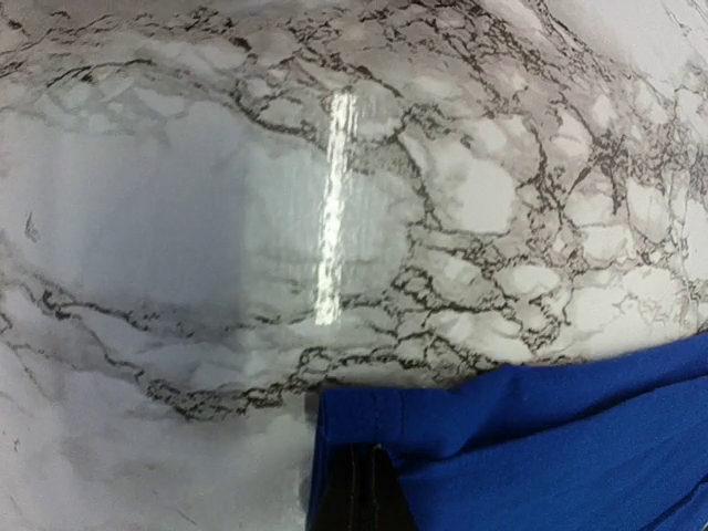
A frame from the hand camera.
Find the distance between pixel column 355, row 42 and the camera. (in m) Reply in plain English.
Pixel column 355, row 42 is at a depth of 0.08 m.
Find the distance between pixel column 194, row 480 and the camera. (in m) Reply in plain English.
Pixel column 194, row 480 is at a depth of 0.09 m.
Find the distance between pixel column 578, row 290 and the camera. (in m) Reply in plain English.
Pixel column 578, row 290 is at a depth of 0.12 m.
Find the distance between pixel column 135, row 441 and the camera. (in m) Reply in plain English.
Pixel column 135, row 441 is at a depth of 0.08 m.
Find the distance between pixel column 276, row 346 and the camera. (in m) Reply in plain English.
Pixel column 276, row 346 is at a depth of 0.09 m.
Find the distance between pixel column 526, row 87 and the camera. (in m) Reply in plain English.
Pixel column 526, row 87 is at a depth of 0.10 m.
